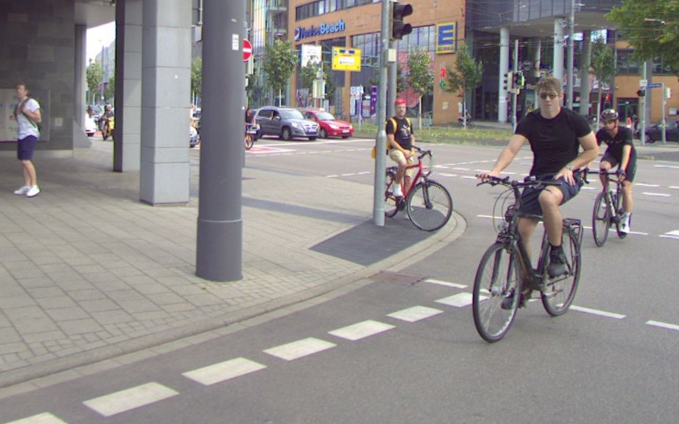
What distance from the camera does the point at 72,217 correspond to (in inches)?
340

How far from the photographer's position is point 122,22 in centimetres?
1503

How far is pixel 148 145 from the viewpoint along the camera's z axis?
1068 cm

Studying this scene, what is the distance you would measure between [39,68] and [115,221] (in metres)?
11.2

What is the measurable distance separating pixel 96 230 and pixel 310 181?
7.96 metres

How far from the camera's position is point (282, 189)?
44.8 ft

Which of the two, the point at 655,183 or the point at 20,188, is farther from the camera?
the point at 655,183

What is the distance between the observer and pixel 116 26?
603 inches

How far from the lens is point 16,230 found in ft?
24.7

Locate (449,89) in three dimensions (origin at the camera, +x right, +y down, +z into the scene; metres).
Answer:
(10.98, -12.14, 74.58)

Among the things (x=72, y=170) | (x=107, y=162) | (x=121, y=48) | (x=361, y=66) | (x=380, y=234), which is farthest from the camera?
(x=361, y=66)

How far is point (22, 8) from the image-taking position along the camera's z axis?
17312mm

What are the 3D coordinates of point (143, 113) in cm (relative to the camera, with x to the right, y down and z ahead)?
(-306, -146, 1072)

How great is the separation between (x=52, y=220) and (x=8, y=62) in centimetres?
1102

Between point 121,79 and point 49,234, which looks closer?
point 49,234

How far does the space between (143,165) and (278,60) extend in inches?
1351

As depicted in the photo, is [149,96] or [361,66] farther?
[361,66]

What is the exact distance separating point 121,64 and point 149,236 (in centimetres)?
847

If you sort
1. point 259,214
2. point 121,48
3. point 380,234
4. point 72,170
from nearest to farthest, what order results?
point 380,234, point 259,214, point 72,170, point 121,48

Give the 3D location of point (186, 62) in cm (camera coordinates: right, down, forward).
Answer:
(-1193, -1120, 5350)

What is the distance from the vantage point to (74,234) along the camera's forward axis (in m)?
7.69

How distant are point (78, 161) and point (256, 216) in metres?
8.28

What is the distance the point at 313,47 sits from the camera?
2620 inches
